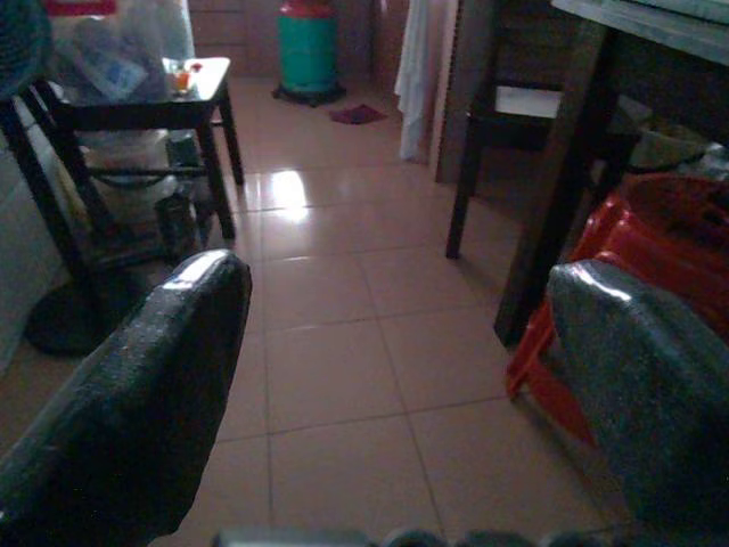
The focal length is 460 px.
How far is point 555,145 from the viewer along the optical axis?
0.807 m

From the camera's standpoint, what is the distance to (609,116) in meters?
0.740

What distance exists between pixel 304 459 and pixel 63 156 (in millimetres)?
943

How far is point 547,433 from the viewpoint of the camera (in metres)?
0.915

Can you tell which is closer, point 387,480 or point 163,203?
point 387,480

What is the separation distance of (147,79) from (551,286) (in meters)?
1.219

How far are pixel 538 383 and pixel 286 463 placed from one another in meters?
0.496

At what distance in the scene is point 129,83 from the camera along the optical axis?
1063 millimetres

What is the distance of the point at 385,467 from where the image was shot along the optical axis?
0.852m

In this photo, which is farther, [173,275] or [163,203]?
[163,203]

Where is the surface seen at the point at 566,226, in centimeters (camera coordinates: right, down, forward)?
(38.1, -8.3, 87.5)

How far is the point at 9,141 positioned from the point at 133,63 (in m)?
0.355

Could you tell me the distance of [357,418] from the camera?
924 mm

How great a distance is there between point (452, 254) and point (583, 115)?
0.644 m

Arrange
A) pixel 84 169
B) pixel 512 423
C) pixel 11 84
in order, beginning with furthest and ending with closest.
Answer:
pixel 84 169 > pixel 512 423 > pixel 11 84

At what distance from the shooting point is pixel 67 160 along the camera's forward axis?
1.139 meters

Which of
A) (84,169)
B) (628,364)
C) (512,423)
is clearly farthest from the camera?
(84,169)

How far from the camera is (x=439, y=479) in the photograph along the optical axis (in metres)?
0.840

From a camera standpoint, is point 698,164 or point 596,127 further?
point 698,164

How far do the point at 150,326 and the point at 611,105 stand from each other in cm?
82.5

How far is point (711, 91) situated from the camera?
531 mm

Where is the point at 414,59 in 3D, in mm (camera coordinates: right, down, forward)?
(164, -728, 1587)

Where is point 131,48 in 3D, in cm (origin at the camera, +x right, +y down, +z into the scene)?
(-53.4, -50.2, 103.3)
